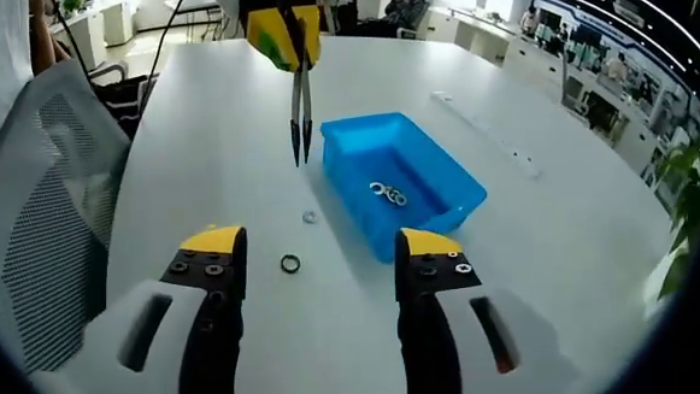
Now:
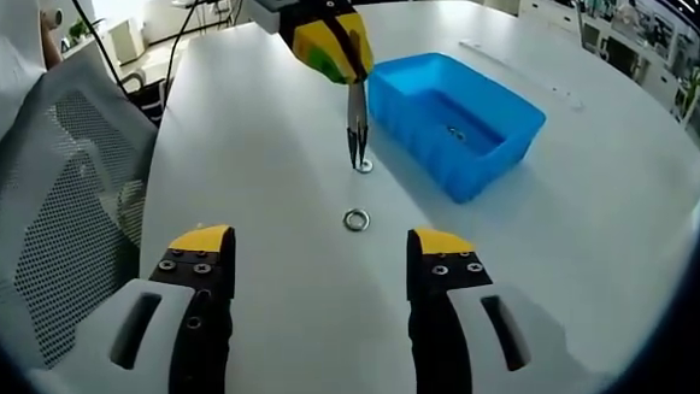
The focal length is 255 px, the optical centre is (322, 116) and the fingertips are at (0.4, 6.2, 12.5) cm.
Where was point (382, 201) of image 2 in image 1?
[315, 250]
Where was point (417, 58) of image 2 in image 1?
[378, 117]
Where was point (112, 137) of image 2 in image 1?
[89, 145]
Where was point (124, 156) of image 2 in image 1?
[99, 165]
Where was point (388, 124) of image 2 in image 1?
[335, 178]
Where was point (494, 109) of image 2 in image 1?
[441, 178]
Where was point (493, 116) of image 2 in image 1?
[439, 183]
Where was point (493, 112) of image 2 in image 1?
[439, 180]
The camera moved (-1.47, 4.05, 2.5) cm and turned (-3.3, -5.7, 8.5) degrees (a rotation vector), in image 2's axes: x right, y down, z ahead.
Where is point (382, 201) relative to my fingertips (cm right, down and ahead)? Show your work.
Match in image 1: (315, 250)
Lens distortion: too large to triangulate
Estimated depth: about 18.6 cm
Right of the camera: about 4.6 cm
Down from the camera: about 6.6 cm
From the fingertips = (right, down, depth) - fingertips = (4.6, 6.6, 18.6) - (0.4, 6.2, 12.5) = (4.2, 0.4, 6.1) cm
Between the fingers? no
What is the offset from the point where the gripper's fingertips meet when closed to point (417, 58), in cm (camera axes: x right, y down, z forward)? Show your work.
Match in image 1: (378, 117)
Lens distortion: too large to triangulate
Estimated depth: about 28.6 cm
Right of the camera: about 11.4 cm
Down from the camera: about -7.0 cm
From the fingertips = (right, down, depth) - fingertips = (11.4, -7.0, 28.6) - (0.4, 6.2, 12.5) = (11.0, -13.2, 16.1) cm
Between the fingers? no
